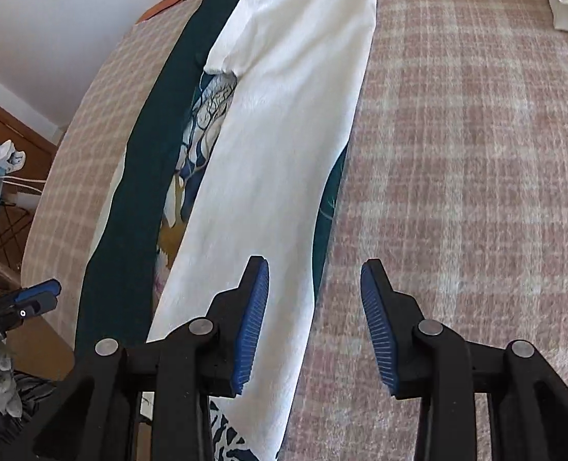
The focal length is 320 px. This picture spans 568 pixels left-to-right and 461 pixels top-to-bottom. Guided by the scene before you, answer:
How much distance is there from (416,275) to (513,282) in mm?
55

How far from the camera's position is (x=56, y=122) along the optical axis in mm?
1327

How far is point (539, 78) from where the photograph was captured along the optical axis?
14.9 centimetres

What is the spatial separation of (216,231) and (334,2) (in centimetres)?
24.3

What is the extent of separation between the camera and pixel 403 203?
174 millimetres

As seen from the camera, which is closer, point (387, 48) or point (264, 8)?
point (387, 48)

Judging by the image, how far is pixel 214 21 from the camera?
33.0 cm

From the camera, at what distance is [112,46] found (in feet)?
2.335

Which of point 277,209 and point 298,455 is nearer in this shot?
point 298,455

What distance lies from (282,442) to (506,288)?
153 millimetres

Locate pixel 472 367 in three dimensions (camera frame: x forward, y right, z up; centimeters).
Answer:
(6.0, 4.2, -3.4)

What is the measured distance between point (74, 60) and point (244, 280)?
115.0 cm

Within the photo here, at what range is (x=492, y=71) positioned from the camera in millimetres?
167

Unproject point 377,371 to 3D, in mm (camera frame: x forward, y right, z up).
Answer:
(152, 47, -76)

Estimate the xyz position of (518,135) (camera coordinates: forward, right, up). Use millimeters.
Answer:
(150, 144, 54)

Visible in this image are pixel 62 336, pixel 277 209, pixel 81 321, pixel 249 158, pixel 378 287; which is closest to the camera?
pixel 378 287

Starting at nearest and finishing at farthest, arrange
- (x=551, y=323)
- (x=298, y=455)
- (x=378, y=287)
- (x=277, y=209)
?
(x=378, y=287) < (x=551, y=323) < (x=298, y=455) < (x=277, y=209)

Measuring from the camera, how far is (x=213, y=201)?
0.229 m

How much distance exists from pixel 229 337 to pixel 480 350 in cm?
6.7

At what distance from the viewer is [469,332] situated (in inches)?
5.44

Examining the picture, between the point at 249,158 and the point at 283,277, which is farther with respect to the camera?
the point at 249,158

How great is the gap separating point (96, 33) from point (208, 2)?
1.878 ft

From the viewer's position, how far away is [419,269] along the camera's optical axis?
15.9 centimetres
